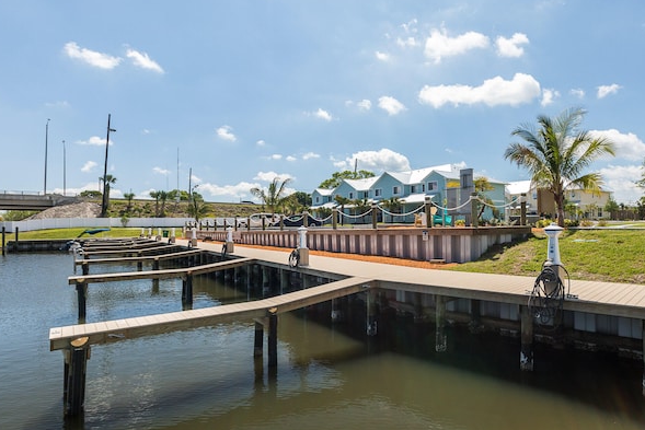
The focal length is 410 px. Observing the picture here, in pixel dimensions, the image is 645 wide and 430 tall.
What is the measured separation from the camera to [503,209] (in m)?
42.9

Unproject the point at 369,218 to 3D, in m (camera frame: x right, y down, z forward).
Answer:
(4.67, 0.35, 40.93)

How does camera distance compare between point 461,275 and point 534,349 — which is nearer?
point 534,349

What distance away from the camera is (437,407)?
6251 millimetres

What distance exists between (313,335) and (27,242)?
46.4 m

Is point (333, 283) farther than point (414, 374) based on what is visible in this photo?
Yes

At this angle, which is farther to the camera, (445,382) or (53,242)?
(53,242)

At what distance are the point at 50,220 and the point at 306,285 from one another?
2224 inches

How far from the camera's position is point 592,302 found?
643 cm

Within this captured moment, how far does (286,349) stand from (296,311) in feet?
12.5

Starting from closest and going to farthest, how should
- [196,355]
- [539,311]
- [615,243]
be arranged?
[539,311], [196,355], [615,243]

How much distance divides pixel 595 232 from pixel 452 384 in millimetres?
8463

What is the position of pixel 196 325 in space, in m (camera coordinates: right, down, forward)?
(-2.18, 1.92, 7.11)

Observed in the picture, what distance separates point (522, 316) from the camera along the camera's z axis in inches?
281

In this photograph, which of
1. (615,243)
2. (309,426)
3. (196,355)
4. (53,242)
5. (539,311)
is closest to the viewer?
(309,426)

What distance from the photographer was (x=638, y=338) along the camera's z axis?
709cm

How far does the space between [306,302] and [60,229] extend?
59.4 metres

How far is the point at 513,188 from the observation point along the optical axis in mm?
49310

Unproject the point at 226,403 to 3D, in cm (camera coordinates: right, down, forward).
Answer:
(-153, 300, 652)

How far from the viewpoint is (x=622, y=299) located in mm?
6582

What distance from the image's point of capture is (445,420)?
584 cm

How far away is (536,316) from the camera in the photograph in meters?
6.91

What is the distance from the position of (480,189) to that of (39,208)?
226 ft
